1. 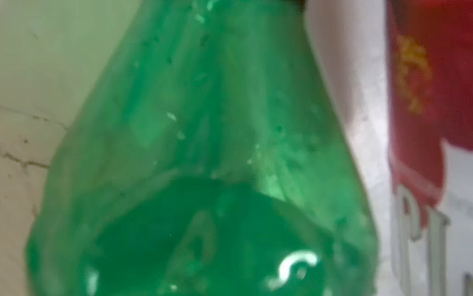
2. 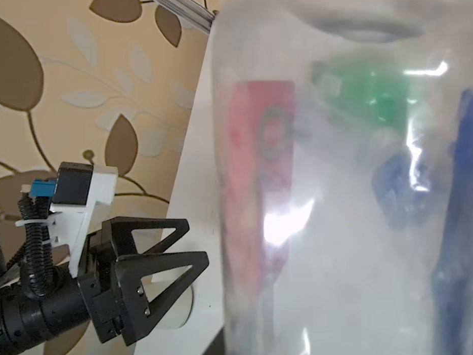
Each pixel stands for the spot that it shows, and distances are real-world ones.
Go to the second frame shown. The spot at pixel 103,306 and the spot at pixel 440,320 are 33.9 cm apart.
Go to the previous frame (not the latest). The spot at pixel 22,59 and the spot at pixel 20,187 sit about 3.0 cm from each other.
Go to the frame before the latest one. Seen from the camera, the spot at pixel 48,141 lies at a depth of 8.8 cm.
